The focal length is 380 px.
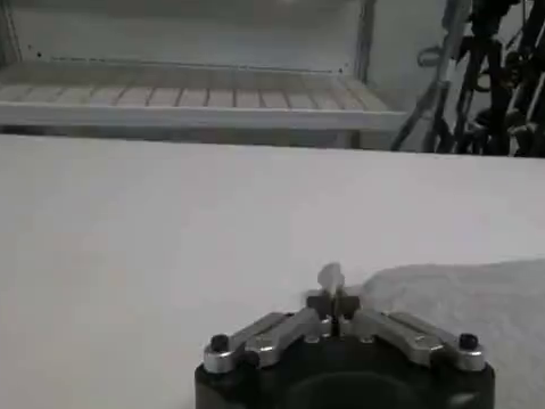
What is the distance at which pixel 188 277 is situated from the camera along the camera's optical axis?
0.248 metres

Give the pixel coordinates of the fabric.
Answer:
(331, 276)

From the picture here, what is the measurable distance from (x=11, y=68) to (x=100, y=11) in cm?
24.8

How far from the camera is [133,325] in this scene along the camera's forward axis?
21.3 cm

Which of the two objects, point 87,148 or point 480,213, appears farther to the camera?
point 87,148

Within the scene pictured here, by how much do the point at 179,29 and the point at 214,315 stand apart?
984mm

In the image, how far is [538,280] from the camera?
0.832ft

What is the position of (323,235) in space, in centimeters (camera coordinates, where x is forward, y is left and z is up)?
(29.5, -4.1, -2.4)

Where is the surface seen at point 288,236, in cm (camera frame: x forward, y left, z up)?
(29.3, -1.3, -2.5)

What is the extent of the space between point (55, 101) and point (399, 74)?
2.891 ft

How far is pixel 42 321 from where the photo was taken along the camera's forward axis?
21.4cm

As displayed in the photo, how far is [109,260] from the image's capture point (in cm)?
26.0

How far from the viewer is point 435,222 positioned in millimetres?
318

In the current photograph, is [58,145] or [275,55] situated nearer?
[58,145]

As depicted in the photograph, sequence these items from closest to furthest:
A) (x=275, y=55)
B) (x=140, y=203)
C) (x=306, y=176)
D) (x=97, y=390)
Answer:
(x=97, y=390) → (x=140, y=203) → (x=306, y=176) → (x=275, y=55)

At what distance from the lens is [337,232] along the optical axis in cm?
29.9

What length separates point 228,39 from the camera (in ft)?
3.440

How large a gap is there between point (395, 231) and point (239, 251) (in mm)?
129

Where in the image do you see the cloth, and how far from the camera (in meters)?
(513, 327), 0.215 meters
